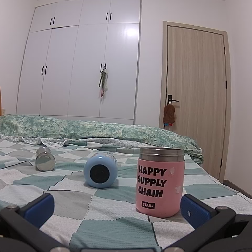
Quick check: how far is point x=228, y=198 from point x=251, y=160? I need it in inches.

roughly 71.0 in

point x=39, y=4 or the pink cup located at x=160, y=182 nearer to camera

the pink cup located at x=160, y=182

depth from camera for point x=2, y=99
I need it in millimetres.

roughly 2246 mm

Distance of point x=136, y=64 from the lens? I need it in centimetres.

roughly 241.7 cm

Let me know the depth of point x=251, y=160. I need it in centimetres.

roughly 171.8 cm

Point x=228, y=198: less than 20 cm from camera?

no

